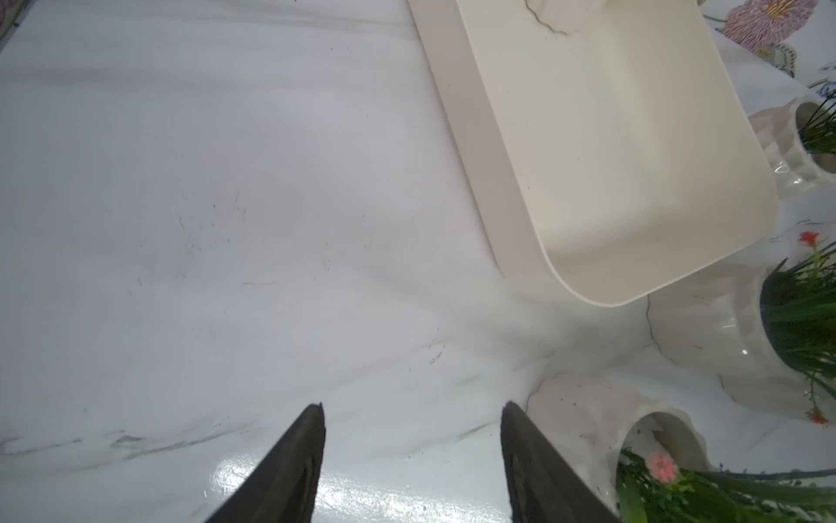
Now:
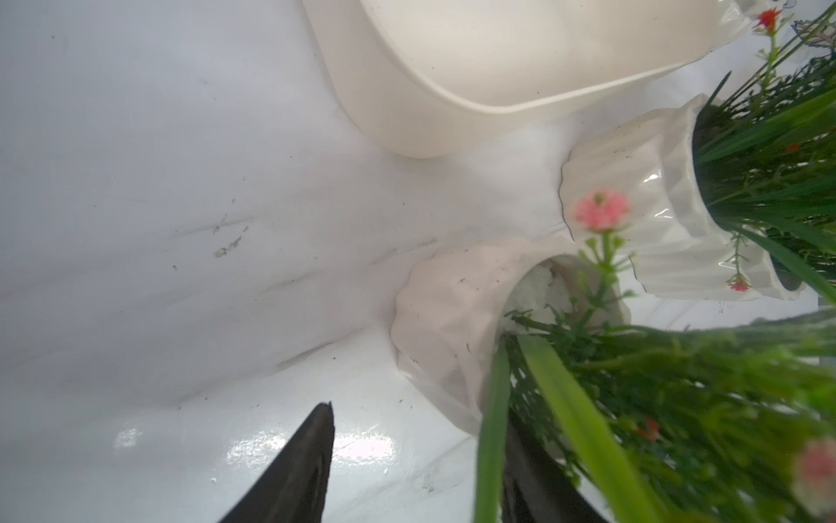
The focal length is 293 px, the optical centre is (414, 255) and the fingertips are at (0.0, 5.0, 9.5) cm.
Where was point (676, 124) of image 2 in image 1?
[745, 288]
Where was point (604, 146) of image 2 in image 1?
[685, 288]
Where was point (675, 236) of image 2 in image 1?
[753, 368]
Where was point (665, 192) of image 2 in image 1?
[741, 337]
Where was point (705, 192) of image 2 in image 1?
[775, 344]
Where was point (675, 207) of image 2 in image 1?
[750, 349]
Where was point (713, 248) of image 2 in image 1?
[794, 379]
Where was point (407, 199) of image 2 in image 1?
[535, 325]
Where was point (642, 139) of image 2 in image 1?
[717, 292]
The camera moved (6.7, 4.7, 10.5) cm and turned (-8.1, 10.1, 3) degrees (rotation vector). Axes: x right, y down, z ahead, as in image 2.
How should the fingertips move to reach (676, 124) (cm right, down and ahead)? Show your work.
Same point in image 1: (745, 288)
Lens distortion: small, but non-square pixels can throw off triangulation
Depth ≈ 17.0 cm
Right of the camera ≈ 15.3 cm
Down from the camera ≈ -7.1 cm
Offset = (right, down, depth) − fingertips = (15.3, -7.1, 17.0) − (0.0, 5.0, 9.5) = (15.3, -12.1, 7.5) cm
Between the fingers? no
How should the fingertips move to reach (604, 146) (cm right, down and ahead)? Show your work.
Same point in image 1: (685, 288)
Lens distortion: small, but non-square pixels can throw off triangulation
Depth ≈ 20.4 cm
Right of the camera ≈ 13.2 cm
Down from the camera ≈ -7.1 cm
Offset = (right, down, depth) − fingertips = (13.2, -7.1, 20.4) − (0.0, 5.0, 9.5) = (13.2, -12.1, 10.9) cm
Between the fingers? no
